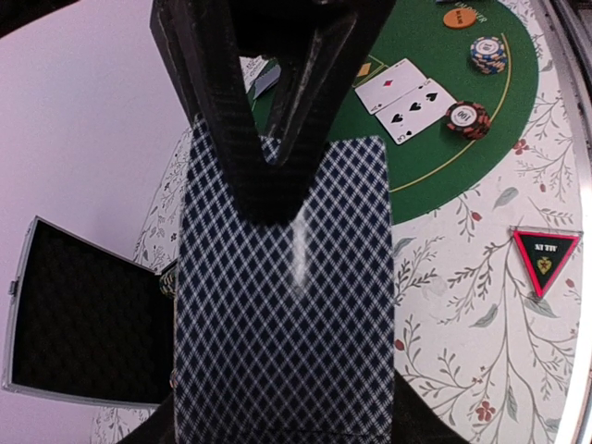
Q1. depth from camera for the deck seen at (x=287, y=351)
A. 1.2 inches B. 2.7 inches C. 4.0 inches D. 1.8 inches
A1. B

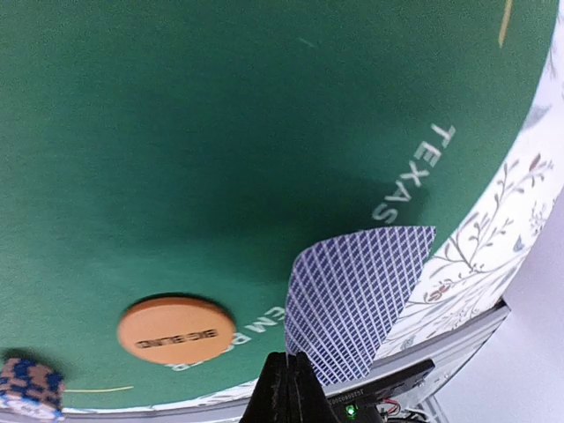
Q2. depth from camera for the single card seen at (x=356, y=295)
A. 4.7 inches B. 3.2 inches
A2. B

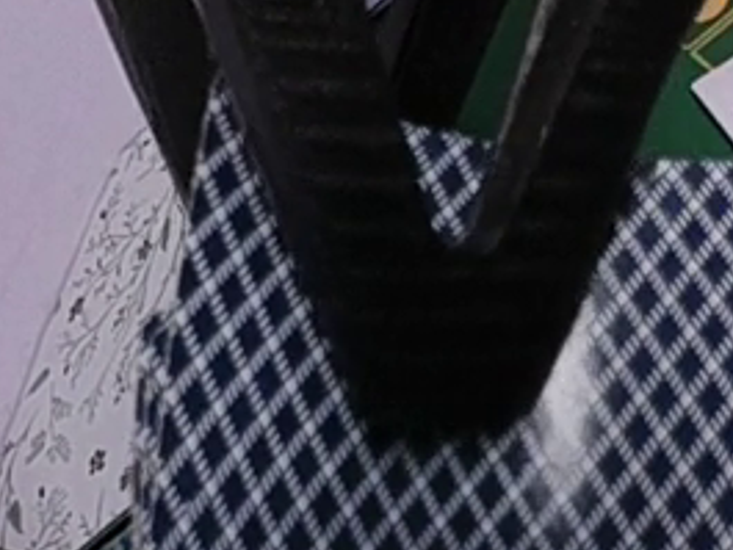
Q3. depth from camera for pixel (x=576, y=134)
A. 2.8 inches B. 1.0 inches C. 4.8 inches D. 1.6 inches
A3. A

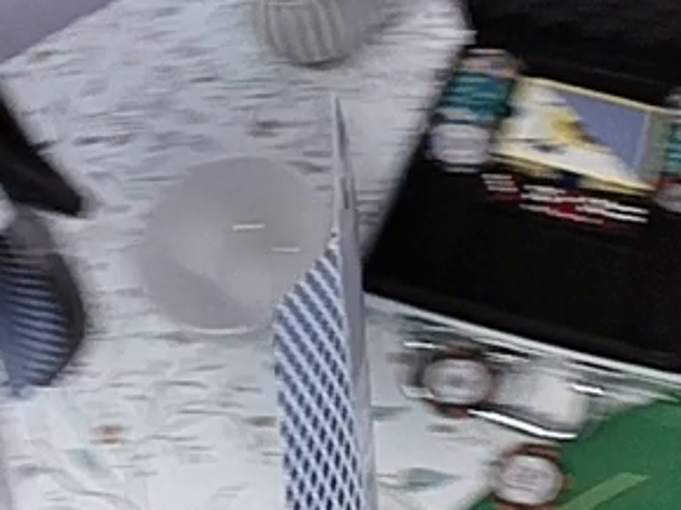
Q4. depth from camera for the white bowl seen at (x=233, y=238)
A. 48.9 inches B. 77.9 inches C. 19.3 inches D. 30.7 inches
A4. C

